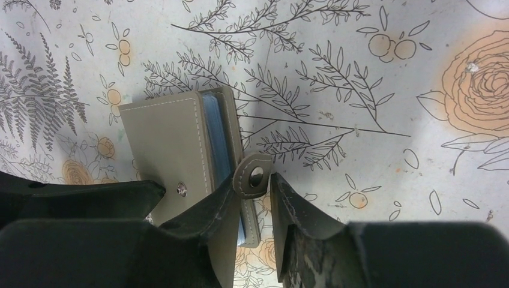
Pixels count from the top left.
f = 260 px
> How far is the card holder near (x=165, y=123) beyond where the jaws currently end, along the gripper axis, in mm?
20 mm.
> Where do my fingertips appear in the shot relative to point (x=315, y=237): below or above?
Above.
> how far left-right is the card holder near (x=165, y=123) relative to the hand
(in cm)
Left 5.0 cm.
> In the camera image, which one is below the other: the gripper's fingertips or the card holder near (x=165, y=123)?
The gripper's fingertips.
